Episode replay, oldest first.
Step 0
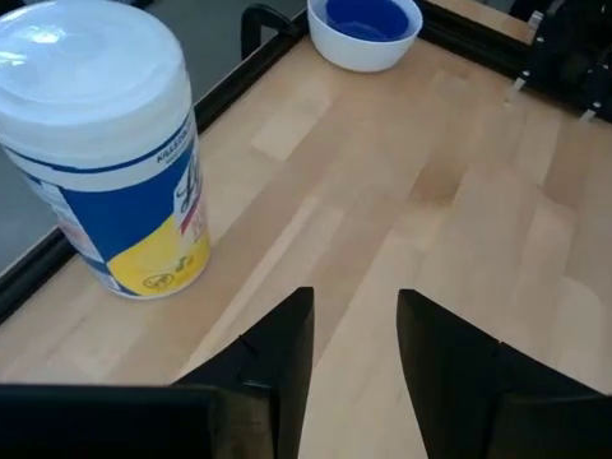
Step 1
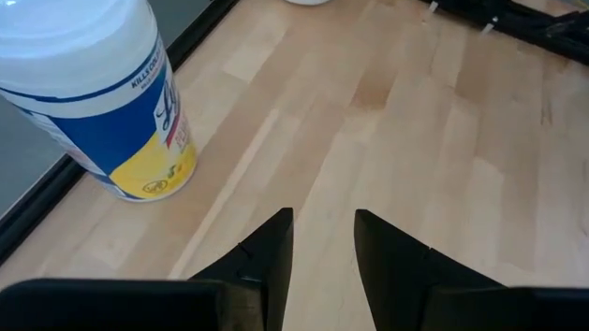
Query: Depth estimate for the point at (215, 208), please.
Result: Close to 344 millimeters.
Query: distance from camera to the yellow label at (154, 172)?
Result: Around 286 millimeters.
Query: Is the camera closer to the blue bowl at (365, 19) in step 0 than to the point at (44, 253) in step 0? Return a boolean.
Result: False
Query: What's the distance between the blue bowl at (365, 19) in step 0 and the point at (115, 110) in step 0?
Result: Somewhere around 498 millimeters.
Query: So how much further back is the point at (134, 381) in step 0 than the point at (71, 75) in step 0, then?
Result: About 122 millimeters further away.
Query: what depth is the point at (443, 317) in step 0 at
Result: 85 millimeters, roughly.
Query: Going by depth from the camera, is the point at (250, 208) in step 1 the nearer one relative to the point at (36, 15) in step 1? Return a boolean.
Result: False
